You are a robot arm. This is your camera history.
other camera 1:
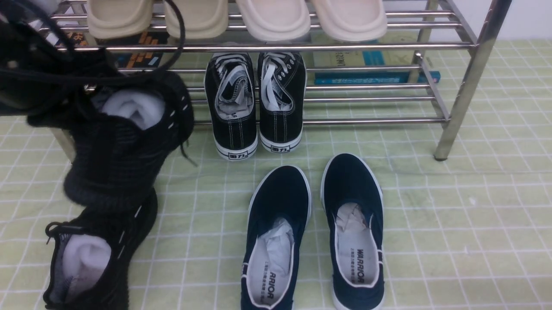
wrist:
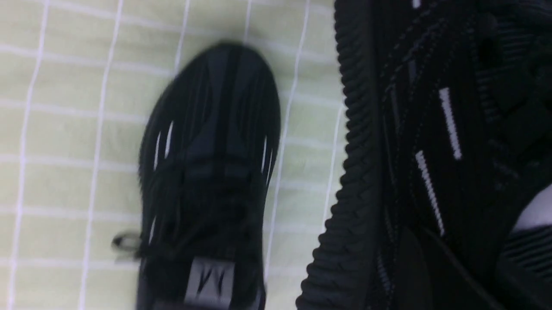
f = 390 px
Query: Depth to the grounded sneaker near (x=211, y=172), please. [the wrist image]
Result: Approximately 26 centimeters
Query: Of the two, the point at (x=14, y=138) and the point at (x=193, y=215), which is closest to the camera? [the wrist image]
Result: The point at (x=193, y=215)
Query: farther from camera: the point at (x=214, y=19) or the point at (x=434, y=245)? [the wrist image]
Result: The point at (x=214, y=19)
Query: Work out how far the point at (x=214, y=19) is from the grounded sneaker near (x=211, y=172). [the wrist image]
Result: Approximately 14 centimeters
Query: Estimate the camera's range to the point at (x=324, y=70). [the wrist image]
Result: Approximately 34 centimeters
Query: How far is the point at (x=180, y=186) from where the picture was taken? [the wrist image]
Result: Approximately 25 centimeters
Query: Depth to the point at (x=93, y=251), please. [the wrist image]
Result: Approximately 30 centimeters
